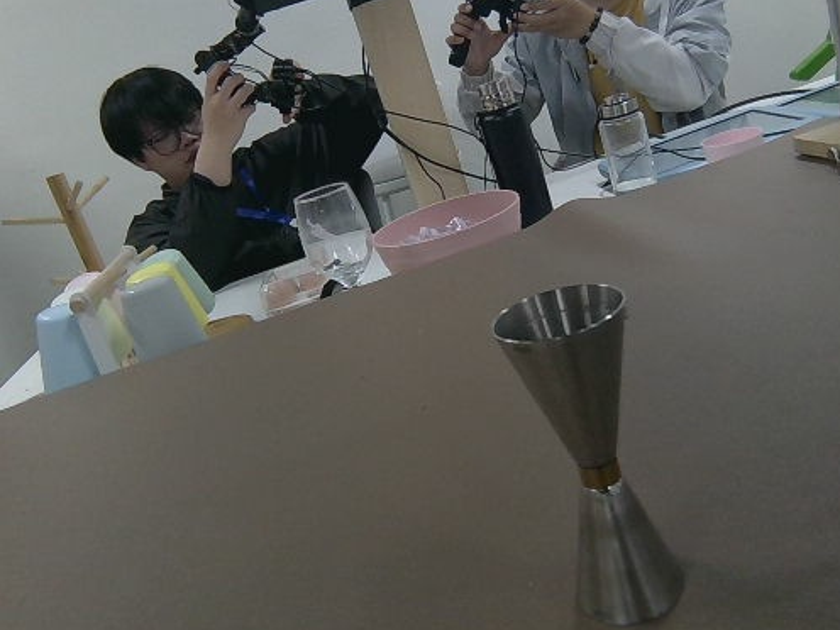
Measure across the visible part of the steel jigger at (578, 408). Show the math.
True span ≈ 12.3 cm
Edges: (553, 291), (625, 623)
Apparent span = √((625 − 553)² + (623 − 291)²) = 340 px
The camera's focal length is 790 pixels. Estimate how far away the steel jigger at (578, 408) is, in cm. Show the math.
Depth = focal length × true span ÷ apparent span = 790 × 12.3 ÷ 340 = 28.6 cm
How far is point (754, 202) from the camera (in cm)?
68.0
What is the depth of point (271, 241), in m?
1.538
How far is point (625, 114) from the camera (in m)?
1.023
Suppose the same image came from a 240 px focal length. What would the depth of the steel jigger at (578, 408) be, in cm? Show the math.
Depth = focal length × true span ÷ apparent span = 240 × 12.3 ÷ 340 = 8.7 cm
